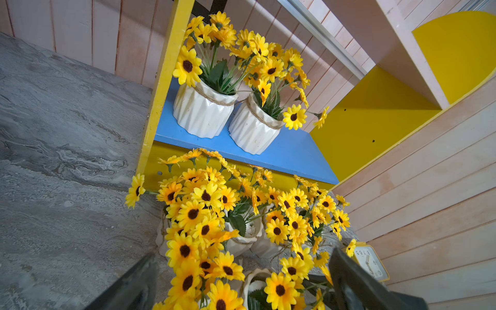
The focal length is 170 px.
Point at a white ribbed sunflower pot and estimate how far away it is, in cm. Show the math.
Position in the image: (204, 108)
Edges: (175, 99), (228, 119)
Size in the image = √((228 - 175)² + (119 - 99)²) = 57 px
Physical size ≈ 8.6 cm
Distance from the camera = focal length × physical size / size in the image = 170 × 8.6 / 57 = 25.6 cm
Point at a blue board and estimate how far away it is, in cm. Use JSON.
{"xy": [293, 155], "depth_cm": 43.8}
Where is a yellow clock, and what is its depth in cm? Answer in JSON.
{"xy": [365, 257], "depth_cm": 54.1}
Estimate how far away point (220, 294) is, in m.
0.159
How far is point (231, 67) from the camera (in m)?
0.270
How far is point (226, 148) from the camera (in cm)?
31.4
